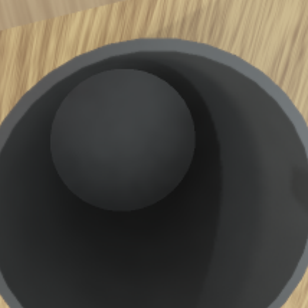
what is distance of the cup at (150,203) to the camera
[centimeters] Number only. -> 25.1
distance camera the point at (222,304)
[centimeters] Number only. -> 18.2
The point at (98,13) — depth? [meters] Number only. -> 0.234
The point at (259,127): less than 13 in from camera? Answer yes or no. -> Yes
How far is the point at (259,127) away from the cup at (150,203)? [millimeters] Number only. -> 82
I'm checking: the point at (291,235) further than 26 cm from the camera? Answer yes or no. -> No
